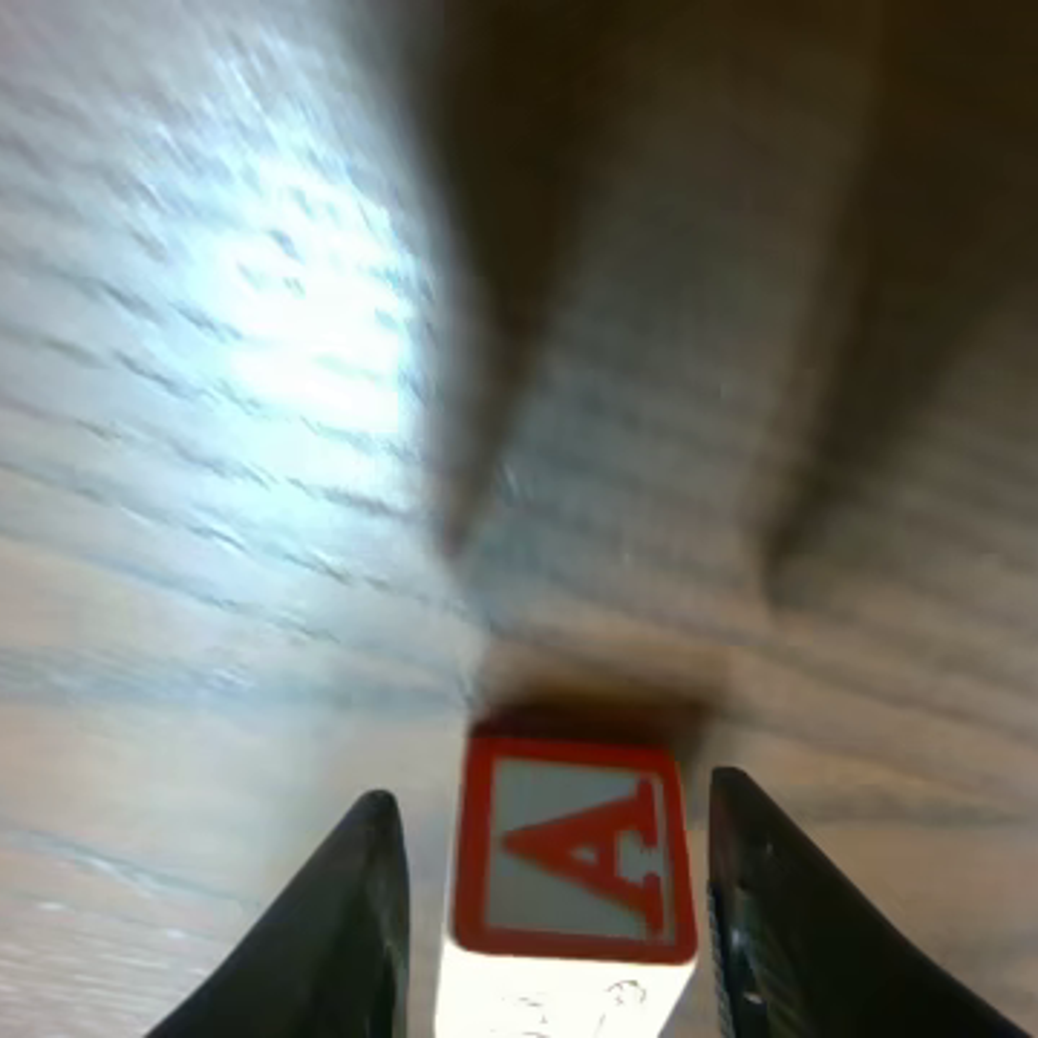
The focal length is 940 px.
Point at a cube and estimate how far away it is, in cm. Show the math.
Position in the image: (572, 909)
Opposite edges: (451, 885), (689, 903)
Span in the image = √((689 - 451)² + (903 - 885)²) = 239 px
Physical span ≈ 2.7 cm
Distance from the camera = focal length · physical span / span in the image = 940 · 2.7 / 239 = 10.6 cm
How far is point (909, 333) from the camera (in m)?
0.085
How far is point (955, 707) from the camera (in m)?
0.121
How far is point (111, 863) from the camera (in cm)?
15.2
